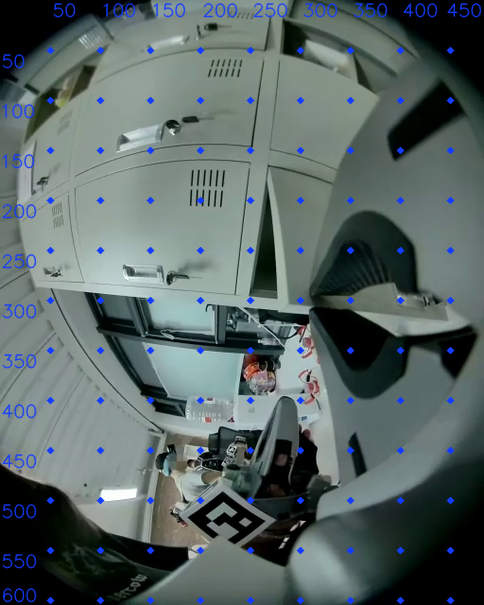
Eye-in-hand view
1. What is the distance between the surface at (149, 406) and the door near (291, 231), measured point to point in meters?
It's about 3.94 m.
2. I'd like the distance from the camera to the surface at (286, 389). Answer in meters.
1.40 m, roughly.
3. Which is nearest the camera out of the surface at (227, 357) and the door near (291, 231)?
The nearer one is the door near (291, 231).
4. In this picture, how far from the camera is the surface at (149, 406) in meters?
Roughly 2.48 m from the viewpoint.
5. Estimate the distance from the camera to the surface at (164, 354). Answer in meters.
The camera is 1.62 m from the surface at (164, 354).
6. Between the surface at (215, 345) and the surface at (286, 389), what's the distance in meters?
Looks like 0.94 m.
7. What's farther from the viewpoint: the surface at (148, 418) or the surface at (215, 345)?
The farther one is the surface at (148, 418).
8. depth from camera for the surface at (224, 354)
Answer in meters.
It's roughly 1.56 m from the lens.
